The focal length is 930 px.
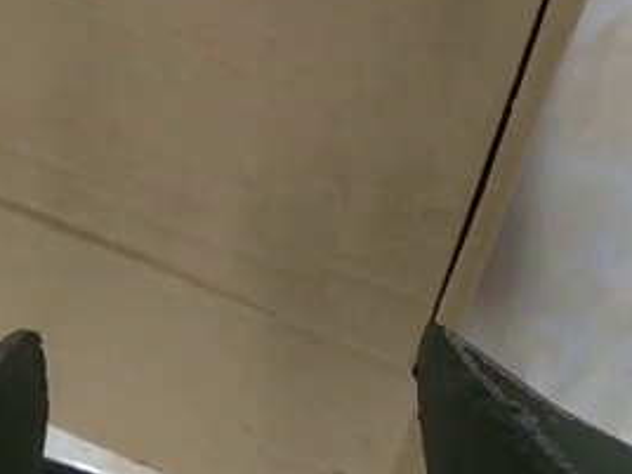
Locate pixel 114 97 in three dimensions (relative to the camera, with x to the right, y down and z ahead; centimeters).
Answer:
(-4.6, -3.1, 20.6)

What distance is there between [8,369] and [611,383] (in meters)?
0.168

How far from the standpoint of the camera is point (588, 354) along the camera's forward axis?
0.241 m

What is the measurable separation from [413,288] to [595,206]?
64mm

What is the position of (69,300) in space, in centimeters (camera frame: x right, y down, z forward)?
(-5.9, 1.5, 22.0)

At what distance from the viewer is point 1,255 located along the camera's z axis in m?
0.222

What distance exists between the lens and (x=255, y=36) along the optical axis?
195 mm

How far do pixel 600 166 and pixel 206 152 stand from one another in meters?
0.098

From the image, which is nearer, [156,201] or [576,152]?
[156,201]

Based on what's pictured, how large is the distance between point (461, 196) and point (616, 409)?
87mm

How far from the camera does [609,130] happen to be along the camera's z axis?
0.229 meters

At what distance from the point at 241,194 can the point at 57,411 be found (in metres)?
0.075

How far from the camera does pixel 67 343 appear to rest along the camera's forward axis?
0.729 ft

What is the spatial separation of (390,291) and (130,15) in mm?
83

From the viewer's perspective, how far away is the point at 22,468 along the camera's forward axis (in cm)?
12.8

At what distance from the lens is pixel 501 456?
0.105 m

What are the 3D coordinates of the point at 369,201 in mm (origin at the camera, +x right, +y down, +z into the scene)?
(11, -7, 195)

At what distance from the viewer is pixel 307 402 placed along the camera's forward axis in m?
0.208

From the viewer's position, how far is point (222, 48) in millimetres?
198

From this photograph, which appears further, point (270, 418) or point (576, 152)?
point (576, 152)
